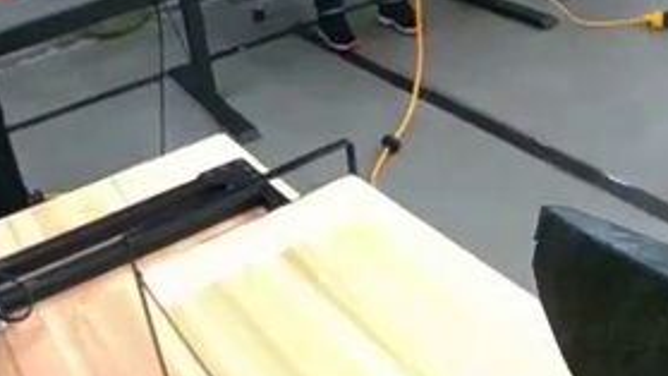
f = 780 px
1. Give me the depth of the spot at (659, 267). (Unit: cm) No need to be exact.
9 centimeters.
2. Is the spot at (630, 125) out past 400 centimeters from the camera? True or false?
False.
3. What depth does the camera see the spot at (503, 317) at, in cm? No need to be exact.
51 centimeters.
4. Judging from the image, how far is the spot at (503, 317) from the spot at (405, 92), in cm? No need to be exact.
244 centimeters.
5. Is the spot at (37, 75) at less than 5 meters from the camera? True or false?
True.
